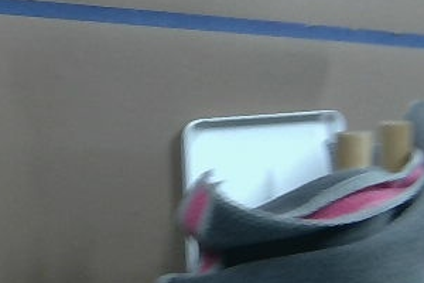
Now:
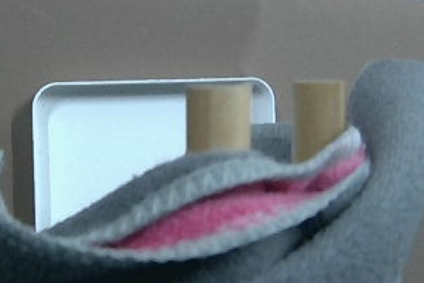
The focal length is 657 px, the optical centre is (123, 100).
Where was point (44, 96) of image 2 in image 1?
[192, 128]
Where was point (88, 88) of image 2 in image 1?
[219, 122]
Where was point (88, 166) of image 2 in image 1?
[220, 174]
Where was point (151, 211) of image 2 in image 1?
[324, 205]
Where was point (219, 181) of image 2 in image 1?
[360, 189]
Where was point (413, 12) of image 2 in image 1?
out of view
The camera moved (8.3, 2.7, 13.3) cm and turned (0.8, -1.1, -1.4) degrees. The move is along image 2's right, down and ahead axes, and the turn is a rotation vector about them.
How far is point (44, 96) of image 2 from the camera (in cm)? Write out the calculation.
Same point in image 1: (192, 128)
Lens distortion: small
Corrected for the turn = (192, 128) rotated by (-0.8, 1.1, 1.4) degrees = (204, 139)
Disparity in x = 204 - 44 = 160 px
Pixels from centre = 204 - 123 = 81 px
Depth = (focal length * move right - pixels from centre * move ahead) / disparity = (657 * 8.3 - 81 * 13.3) / 160 = (5453.1 - 1077.3) / 160 = 4375.8 / 160 = 27.3 cm
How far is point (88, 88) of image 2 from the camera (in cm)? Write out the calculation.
Same point in image 1: (219, 122)
Lens distortion: small
Corrected for the turn = (219, 122) rotated by (-0.8, 1.1, 1.4) degrees = (231, 134)
Disparity in x = 231 - 88 = 143 px
Pixels from centre = 231 - 123 = 108 px
Depth = (focal length * move right - pixels from centre * move ahead) / disparity = (657 * 8.3 - 108 * 13.3) / 143 = (5453.1 - 1436.4) / 143 = 4016.7 / 143 = 28.1 cm
